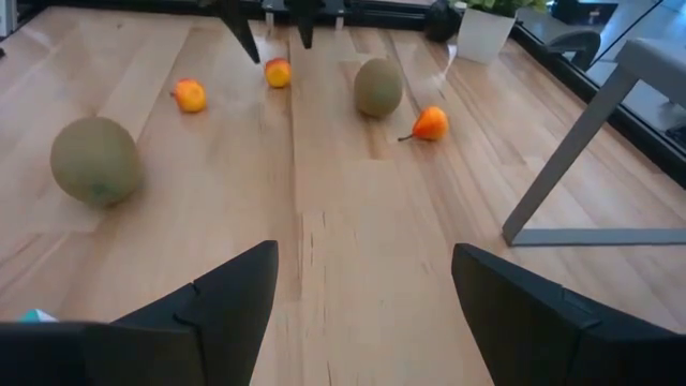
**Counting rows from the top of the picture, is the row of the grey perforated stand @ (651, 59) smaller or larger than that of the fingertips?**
Smaller

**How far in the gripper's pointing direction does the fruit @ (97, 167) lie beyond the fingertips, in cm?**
Approx. 12.4 centimeters

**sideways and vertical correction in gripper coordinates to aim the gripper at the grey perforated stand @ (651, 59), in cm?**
13.0 centimeters to the right, 5.8 centimeters up

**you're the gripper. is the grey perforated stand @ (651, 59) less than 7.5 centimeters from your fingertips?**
No

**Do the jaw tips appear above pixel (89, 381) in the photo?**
Yes

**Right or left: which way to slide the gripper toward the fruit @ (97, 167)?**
Left

